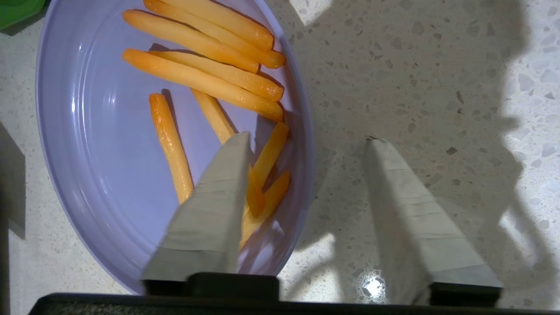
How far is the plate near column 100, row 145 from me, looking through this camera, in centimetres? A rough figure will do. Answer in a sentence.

Looking through the camera, the plate near column 100, row 145 is about 20 cm away.

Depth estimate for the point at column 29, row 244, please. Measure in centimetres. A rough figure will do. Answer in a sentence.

The camera's distance to the point at column 29, row 244 comes out to 28 cm.

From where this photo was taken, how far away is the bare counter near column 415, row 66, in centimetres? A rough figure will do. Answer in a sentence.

The camera sees the bare counter near column 415, row 66 at a depth of 12 cm.

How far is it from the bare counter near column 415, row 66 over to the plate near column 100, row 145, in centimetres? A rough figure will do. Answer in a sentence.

The straight-line distance between the bare counter near column 415, row 66 and the plate near column 100, row 145 is 20 cm.

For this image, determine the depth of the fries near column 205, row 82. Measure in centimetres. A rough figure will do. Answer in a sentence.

As far as I can tell, the fries near column 205, row 82 are 14 cm from the camera.

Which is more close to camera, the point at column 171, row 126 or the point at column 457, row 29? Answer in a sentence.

Comparing how far the point at column 171, row 126 and the point at column 457, row 29 are from the camera, the nearer is the point at column 457, row 29.

